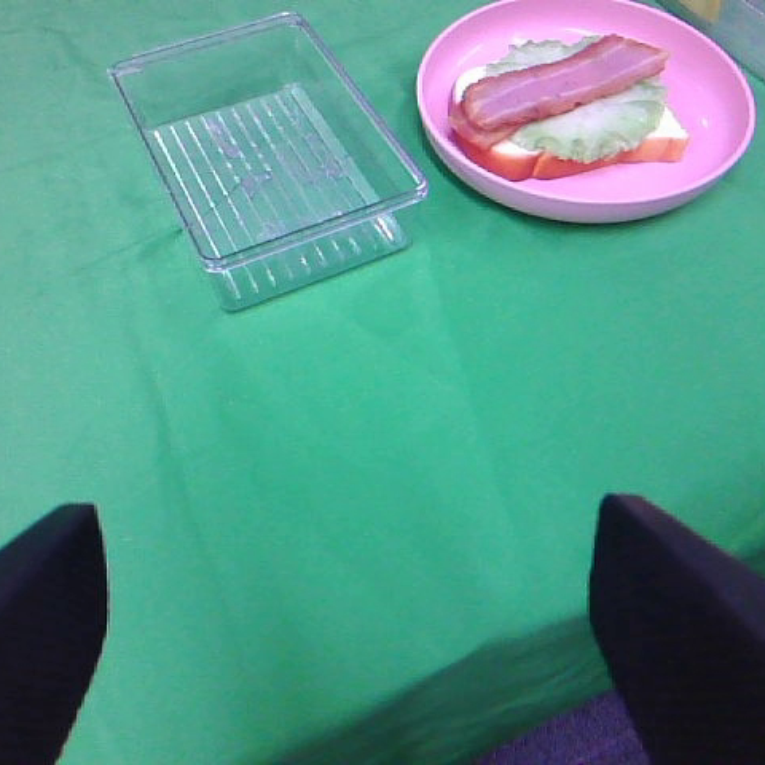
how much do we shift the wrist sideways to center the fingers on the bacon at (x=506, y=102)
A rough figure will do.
Right: 106 mm.
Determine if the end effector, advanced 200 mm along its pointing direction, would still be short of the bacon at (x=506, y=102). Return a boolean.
True
